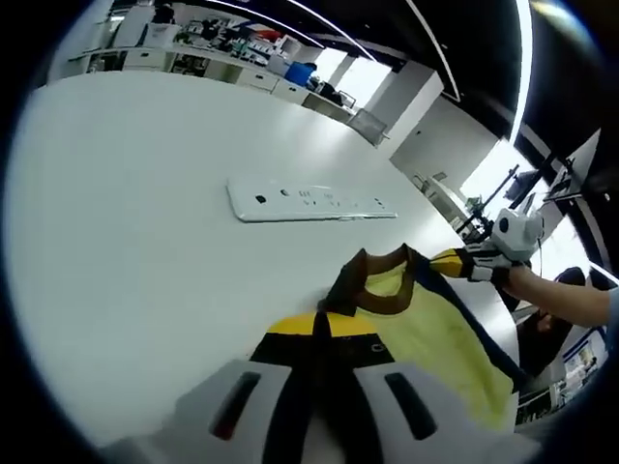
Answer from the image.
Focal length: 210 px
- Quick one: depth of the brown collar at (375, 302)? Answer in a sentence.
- The brown collar at (375, 302) has a depth from the camera of 6.4 inches.
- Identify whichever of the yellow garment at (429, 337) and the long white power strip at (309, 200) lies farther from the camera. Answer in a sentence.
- Comparing how far the yellow garment at (429, 337) and the long white power strip at (309, 200) are from the camera, the farther is the long white power strip.
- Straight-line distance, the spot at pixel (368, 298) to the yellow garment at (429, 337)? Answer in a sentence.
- The Euclidean distance from the spot at pixel (368, 298) to the yellow garment at (429, 337) measures 3.6 inches.
